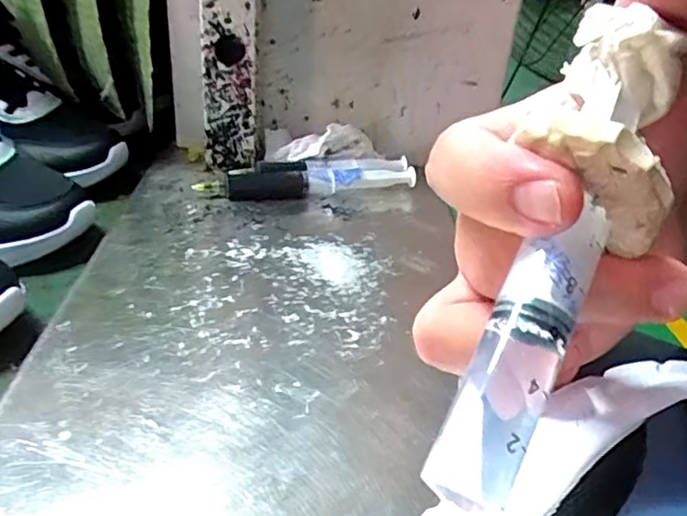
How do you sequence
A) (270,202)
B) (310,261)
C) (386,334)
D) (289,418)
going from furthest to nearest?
1. (270,202)
2. (310,261)
3. (386,334)
4. (289,418)

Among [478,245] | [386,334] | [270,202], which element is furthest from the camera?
[270,202]

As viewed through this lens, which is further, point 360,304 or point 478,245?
point 360,304

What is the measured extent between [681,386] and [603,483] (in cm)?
4.4

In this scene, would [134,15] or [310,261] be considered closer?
[310,261]

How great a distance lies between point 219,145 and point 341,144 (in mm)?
96

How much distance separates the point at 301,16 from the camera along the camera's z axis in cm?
46.0

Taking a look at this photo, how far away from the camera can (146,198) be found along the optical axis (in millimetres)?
443

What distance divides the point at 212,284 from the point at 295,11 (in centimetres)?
23.0

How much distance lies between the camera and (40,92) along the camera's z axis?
0.493m

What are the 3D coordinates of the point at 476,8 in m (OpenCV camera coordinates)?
(0.102, -0.191, 0.462)

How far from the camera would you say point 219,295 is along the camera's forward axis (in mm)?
343

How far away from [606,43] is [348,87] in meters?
0.364

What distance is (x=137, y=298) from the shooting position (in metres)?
0.334

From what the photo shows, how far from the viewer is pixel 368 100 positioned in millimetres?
501

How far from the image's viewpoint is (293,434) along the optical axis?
0.259 m

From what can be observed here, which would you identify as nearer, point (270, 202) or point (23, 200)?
point (23, 200)

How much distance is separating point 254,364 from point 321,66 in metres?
0.280

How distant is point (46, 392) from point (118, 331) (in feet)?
0.160

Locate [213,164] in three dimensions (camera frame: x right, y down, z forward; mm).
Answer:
(-105, -76, 487)

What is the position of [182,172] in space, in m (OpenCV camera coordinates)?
(-0.129, -0.068, 0.484)

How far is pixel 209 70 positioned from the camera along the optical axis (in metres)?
0.447

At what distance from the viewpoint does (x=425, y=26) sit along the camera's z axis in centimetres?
46.8
